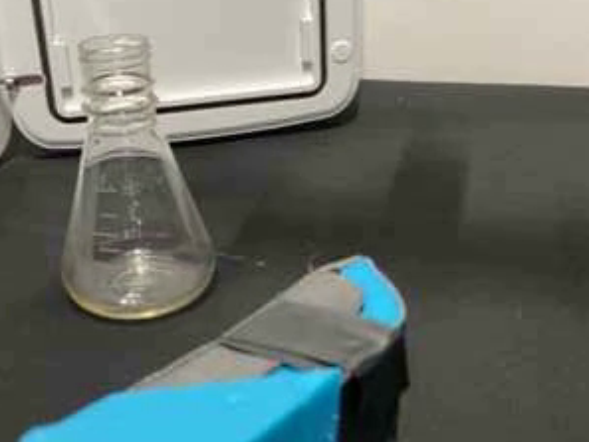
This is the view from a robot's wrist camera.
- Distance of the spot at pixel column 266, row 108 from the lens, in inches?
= 27.0
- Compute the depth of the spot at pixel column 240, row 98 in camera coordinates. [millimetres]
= 678
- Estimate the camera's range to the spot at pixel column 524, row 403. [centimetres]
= 37.5
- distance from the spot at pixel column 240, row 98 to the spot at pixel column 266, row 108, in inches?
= 0.9
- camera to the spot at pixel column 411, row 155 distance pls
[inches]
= 24.9
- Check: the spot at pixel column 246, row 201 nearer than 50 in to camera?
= yep
